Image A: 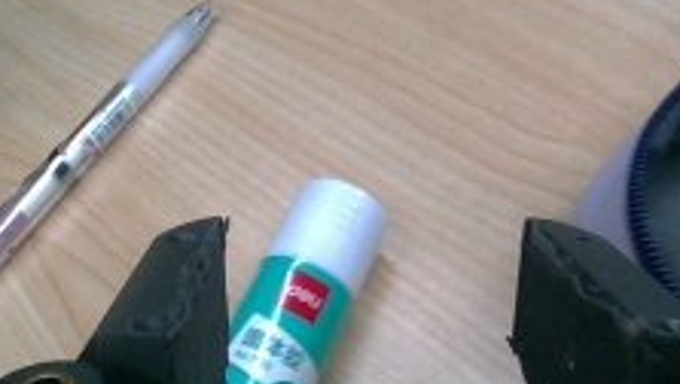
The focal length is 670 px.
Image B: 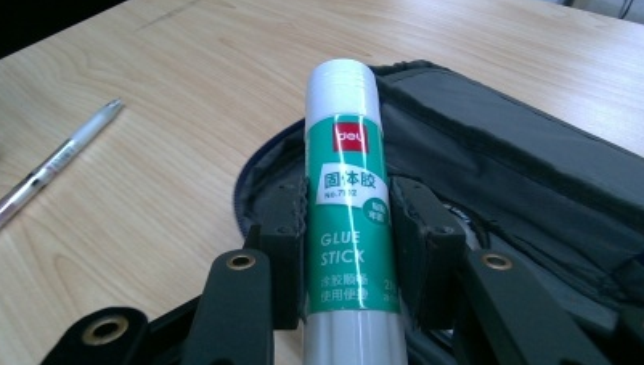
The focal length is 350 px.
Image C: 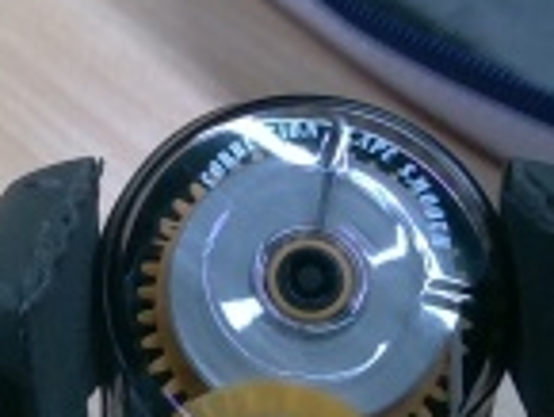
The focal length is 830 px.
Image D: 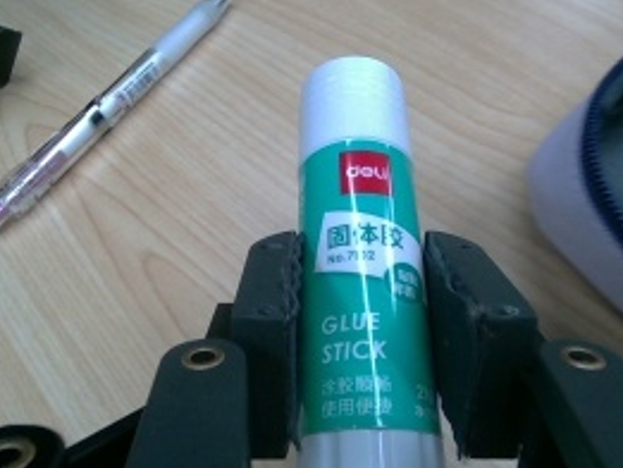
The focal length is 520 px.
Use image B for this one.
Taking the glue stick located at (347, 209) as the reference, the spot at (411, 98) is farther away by 11.9 cm.
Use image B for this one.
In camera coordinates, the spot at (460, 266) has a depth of 7.4 cm.
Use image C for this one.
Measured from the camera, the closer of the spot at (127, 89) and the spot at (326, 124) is the spot at (326, 124).
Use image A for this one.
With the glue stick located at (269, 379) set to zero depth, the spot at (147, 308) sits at -6.5 cm.
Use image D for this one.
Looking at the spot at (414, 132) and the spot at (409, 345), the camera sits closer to the spot at (409, 345).
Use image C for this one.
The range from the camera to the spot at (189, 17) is 20.8 cm.
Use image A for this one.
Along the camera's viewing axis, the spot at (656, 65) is 21.8 cm out.
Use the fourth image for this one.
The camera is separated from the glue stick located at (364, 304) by 8.7 cm.
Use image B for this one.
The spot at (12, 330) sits 18.5 cm from the camera.
